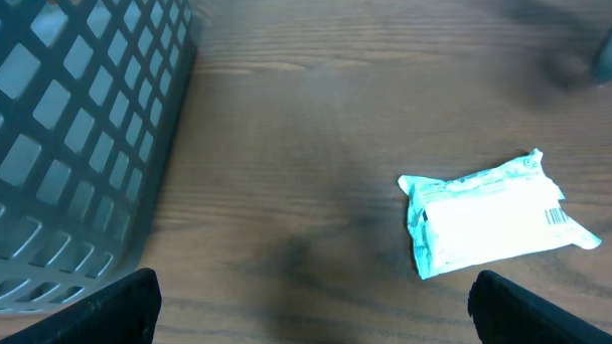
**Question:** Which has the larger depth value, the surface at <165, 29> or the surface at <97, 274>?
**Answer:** The surface at <165, 29>

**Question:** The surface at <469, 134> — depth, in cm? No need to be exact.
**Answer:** Roughly 30 centimetres

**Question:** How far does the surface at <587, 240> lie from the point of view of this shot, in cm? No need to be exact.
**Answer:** Roughly 23 centimetres

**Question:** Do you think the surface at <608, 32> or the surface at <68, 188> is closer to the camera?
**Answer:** The surface at <68, 188>

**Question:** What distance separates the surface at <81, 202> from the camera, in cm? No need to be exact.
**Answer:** Roughly 19 centimetres

